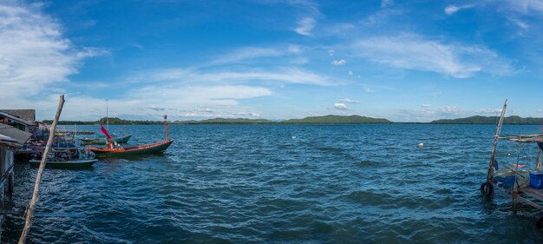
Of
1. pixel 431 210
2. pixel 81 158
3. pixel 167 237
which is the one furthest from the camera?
pixel 81 158

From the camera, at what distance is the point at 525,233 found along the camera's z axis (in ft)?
48.5

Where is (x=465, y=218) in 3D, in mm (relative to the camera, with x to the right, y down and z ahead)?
(10296, 5113, 16562)

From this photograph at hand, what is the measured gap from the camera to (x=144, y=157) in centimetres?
4228

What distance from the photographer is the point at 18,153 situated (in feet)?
111

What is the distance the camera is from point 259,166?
33688 millimetres

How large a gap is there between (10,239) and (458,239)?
64.2ft

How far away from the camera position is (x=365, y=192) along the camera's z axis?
21.4 metres

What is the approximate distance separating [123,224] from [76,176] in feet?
52.6

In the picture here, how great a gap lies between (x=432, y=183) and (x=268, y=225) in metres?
15.5

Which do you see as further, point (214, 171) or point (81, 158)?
point (81, 158)

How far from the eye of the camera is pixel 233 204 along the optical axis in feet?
62.0

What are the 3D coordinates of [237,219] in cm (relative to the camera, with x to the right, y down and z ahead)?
(-179, 506, 1625)

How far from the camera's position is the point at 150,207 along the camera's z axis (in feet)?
60.0

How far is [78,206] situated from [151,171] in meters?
12.7

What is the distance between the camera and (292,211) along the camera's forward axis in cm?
1733

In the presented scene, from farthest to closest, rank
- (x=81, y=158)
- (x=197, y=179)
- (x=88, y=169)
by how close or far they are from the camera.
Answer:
1. (x=81, y=158)
2. (x=88, y=169)
3. (x=197, y=179)

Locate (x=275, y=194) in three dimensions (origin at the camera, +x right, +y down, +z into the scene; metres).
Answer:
(0.26, 4.91, 21.02)

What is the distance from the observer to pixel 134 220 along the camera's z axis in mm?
16094

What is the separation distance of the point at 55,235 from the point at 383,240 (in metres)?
14.6

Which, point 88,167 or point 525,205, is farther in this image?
point 88,167

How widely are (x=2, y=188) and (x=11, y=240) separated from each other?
3.26 metres
